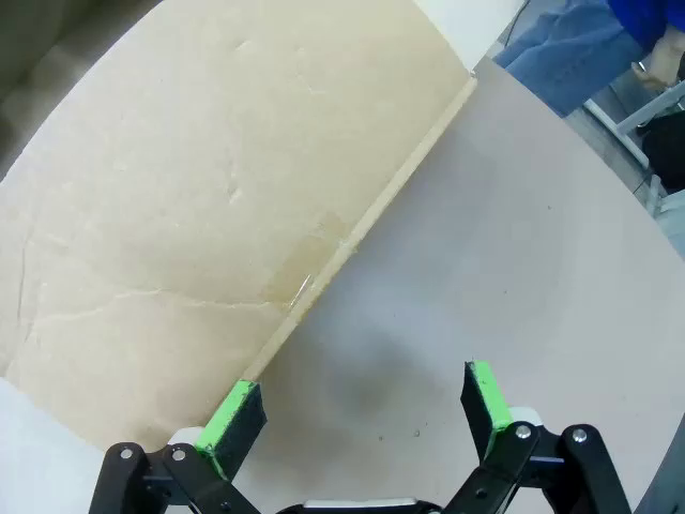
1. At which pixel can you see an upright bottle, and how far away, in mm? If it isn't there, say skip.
skip
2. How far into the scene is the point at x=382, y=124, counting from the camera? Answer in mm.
Maybe 155 mm.
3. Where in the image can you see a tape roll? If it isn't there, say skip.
skip
